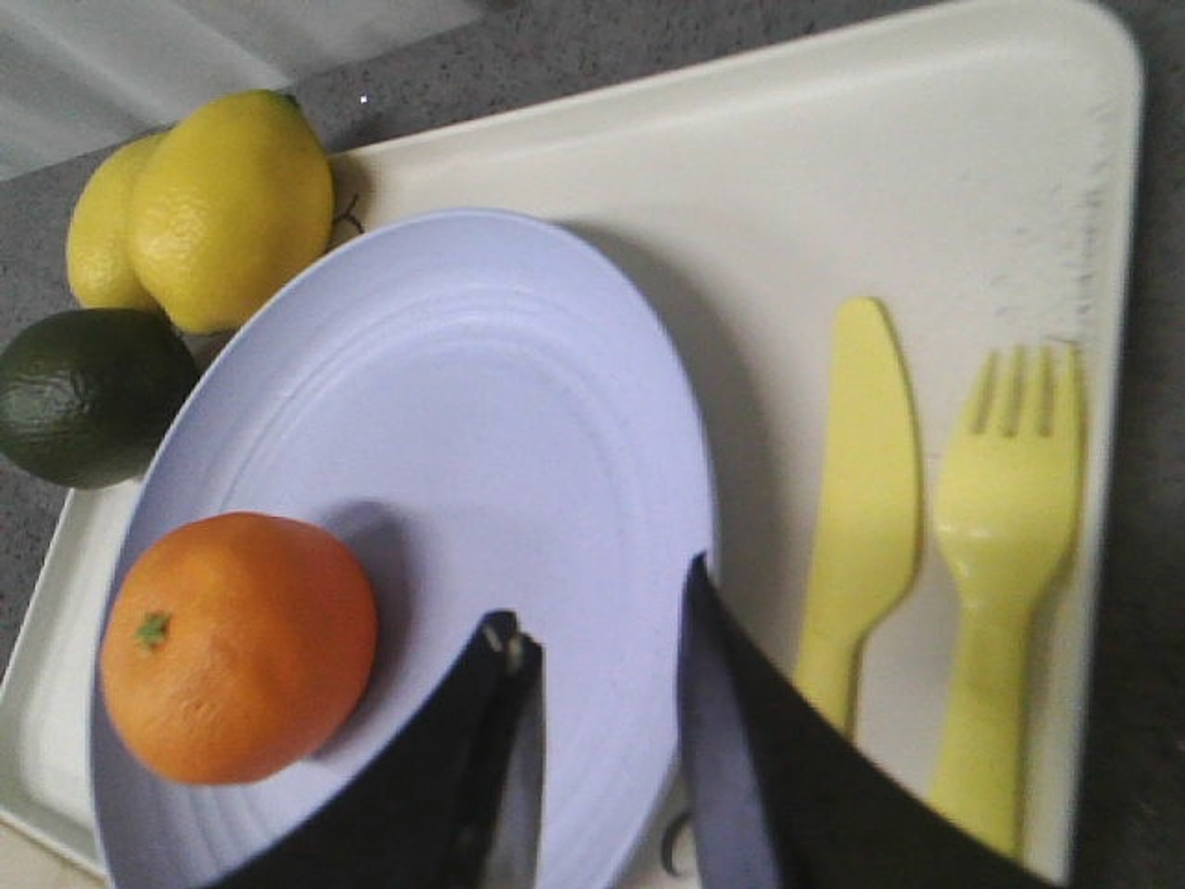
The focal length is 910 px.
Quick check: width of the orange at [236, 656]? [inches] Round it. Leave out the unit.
3
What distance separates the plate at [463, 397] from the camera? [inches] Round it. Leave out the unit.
11
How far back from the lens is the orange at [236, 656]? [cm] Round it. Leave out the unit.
22
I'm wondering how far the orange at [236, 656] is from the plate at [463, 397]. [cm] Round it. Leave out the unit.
10
